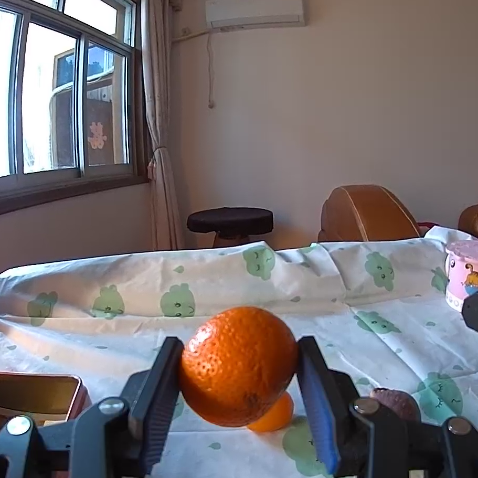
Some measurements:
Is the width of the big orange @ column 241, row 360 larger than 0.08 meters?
No.
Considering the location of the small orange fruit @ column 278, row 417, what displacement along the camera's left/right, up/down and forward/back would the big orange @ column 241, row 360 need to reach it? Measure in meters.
0.027 meters right, 0.078 meters down, 0.111 meters forward.
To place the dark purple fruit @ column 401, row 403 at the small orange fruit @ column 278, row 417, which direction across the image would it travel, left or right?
Left.
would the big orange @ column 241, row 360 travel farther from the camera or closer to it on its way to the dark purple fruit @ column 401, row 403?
Farther.
